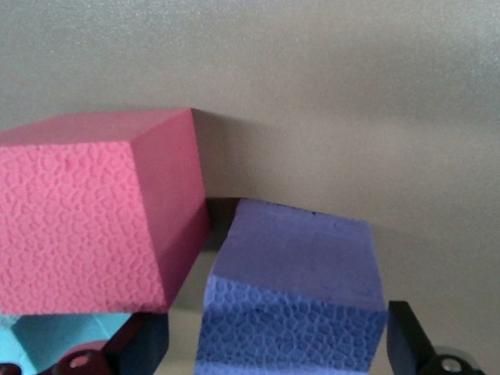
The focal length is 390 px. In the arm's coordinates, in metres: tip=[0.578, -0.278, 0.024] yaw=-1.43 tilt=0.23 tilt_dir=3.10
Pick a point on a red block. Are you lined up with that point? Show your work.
Red block: pixel (92, 214)
Going straight down, the gripper lands at: (277, 321)
Offset right in the image ≈ -0.053 m
Offset up in the image ≈ 0.062 m
Image right, in the arm's axes = (cos(yaw), sin(yaw)) = (cos(-1.43), sin(-1.43)) = (0.140, -0.990)
Image up, in the arm's axes = (-sin(yaw), cos(yaw)) = (0.990, 0.140)
Move = offset right × image right + offset up × image up = -0.053 × (0.140, -0.990) + 0.062 × (0.990, 0.140) = (0.054, 0.061) m
New position = tip + move = (0.578, -0.278) + (0.054, 0.061) = (0.632, -0.217) m
Length of the move = √(0.054² + 0.061²) = 0.081 m
Lined up (within 0.02 m)? 0.081 ≥ 0.02, so no
